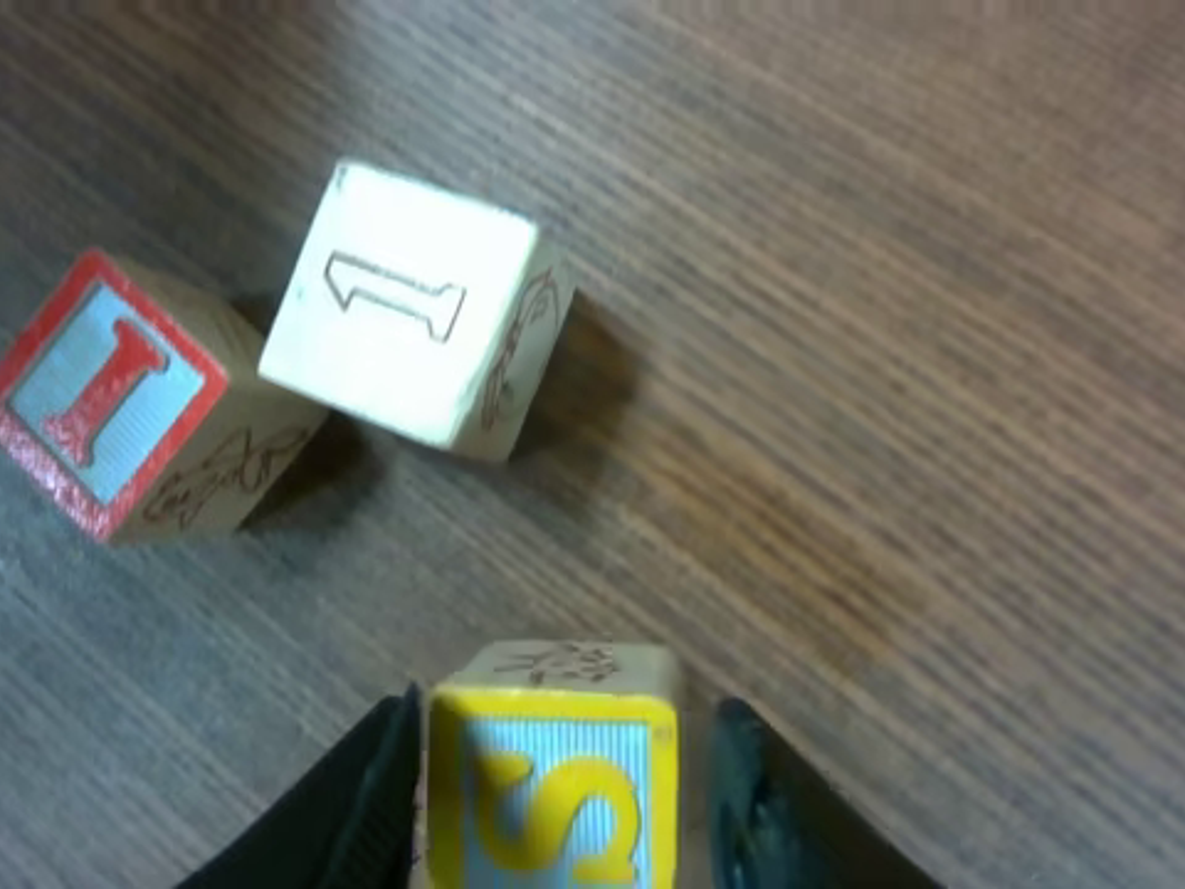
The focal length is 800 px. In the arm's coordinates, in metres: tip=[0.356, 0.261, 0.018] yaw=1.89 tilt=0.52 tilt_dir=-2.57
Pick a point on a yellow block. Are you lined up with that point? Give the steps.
Yellow block: at (554, 751)
Spot straight below the gripper: (563, 736)
Error right in the picture ≈ 0.001 m
Error up in the picture ≈ 0.003 m
Picture right, in the arm's axes = (cos(yaw), sin(yaw)) = (cos(1.89), sin(1.89)) = (-0.314, 0.949)
Picture up, in the arm's axes = (-sin(yaw), cos(yaw)) = (-0.949, -0.314)
Move = error right × picture right + error up × picture up = 0.001 × (-0.314, 0.949) + 0.003 × (-0.949, -0.314) = (-0.003, 0.000) m
Target = tip + move = (0.356, 0.261) + (-0.003, 0.000) = (0.353, 0.261) m
Distance to move = √((-0.003)² + 0.000²) = 0.003 m
Lined up (within 0.02 m)? 0.003 < 0.02, so yes
